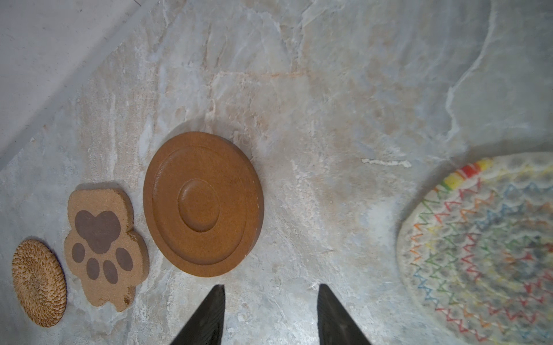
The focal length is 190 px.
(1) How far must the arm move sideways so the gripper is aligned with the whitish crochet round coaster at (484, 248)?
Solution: Right: 12.4 cm.
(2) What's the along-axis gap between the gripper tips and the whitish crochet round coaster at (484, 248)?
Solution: Roughly 2.0 cm.
